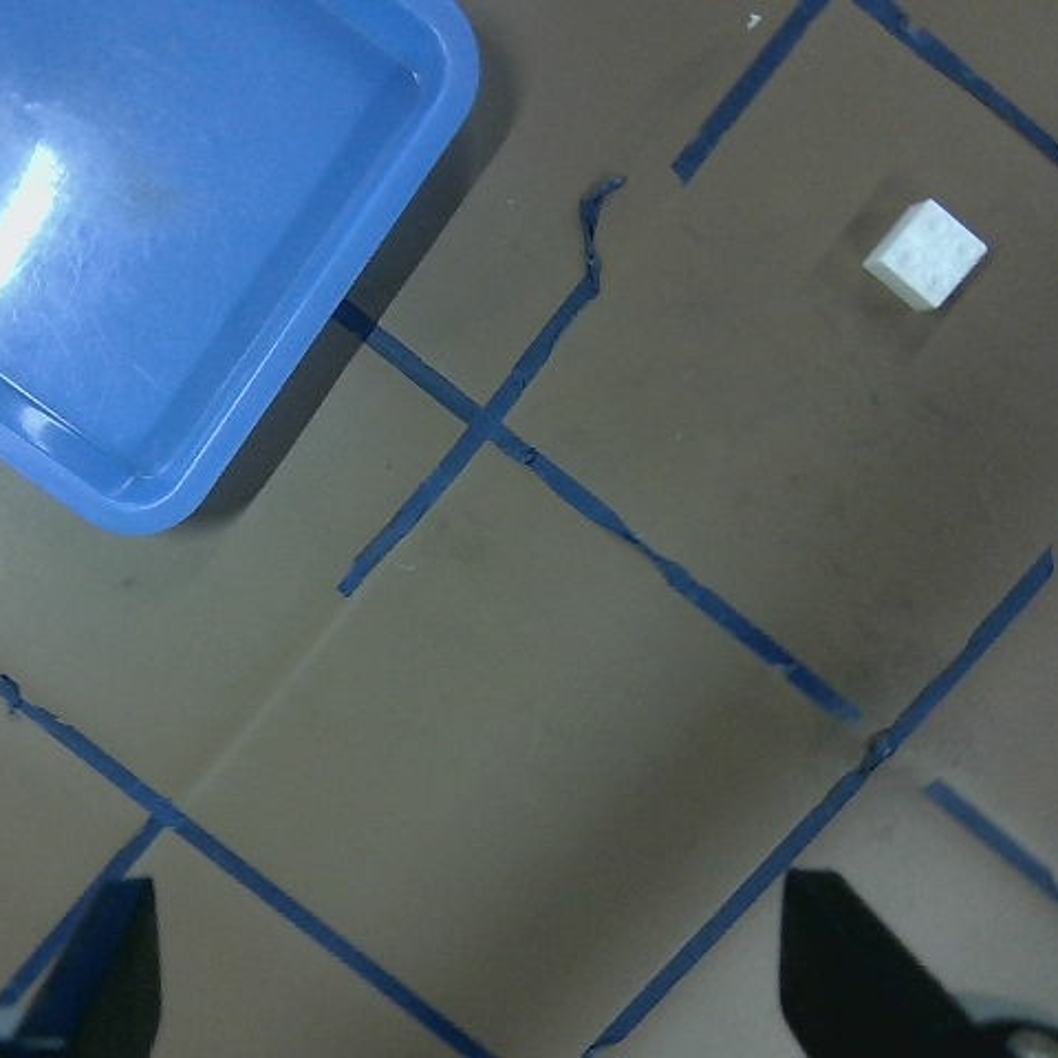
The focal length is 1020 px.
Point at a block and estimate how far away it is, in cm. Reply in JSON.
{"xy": [924, 258], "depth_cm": 42.3}
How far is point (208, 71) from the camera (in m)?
0.447
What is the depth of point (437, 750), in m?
0.481
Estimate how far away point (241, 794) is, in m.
0.488
